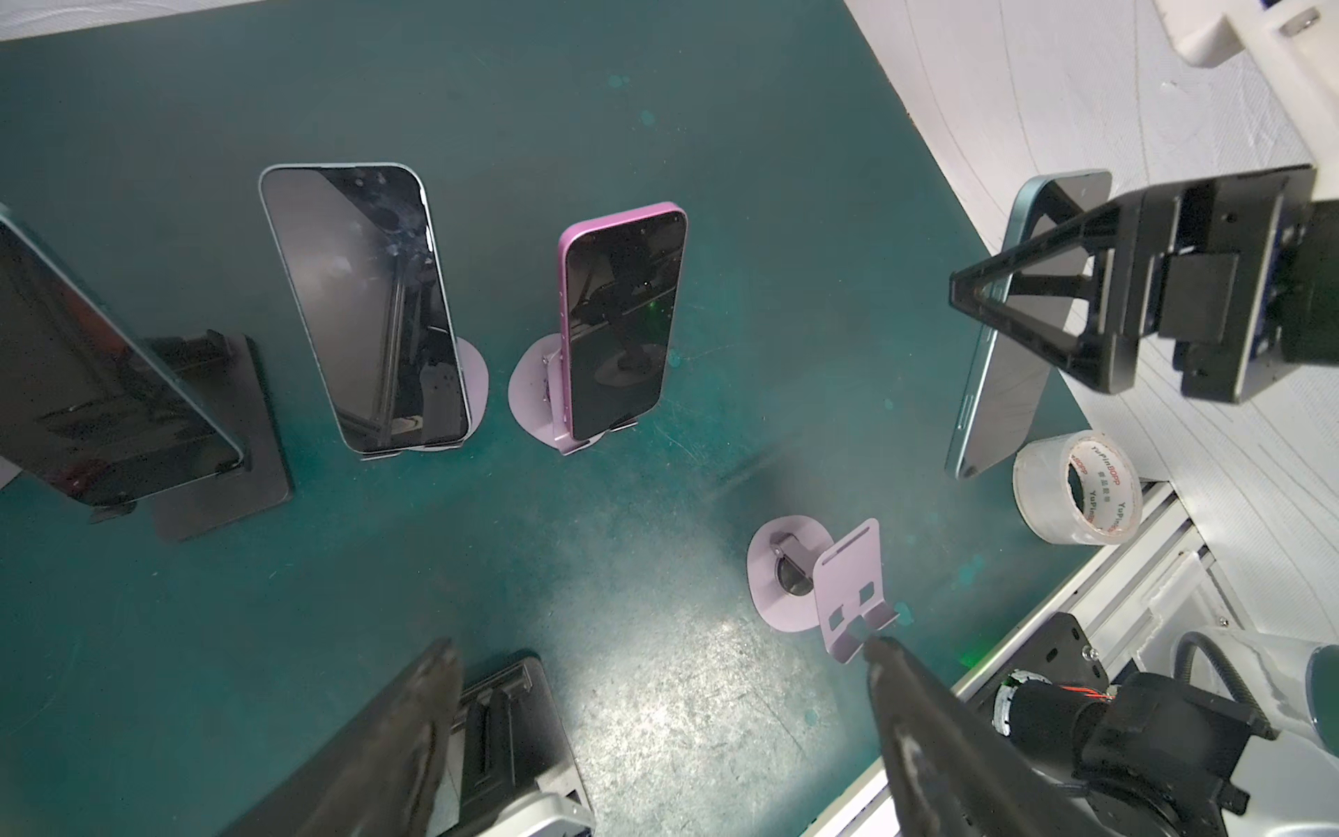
Drawing a vertical divider line midway between the pink phone at (623,319) and the teal phone at (363,304), which side of it is the pink phone at (623,319) on, right or left?
Answer:
Right.
Is a small leftward camera yaw a good way to centre the teal phone at (363,304)?
Answer:
Yes.
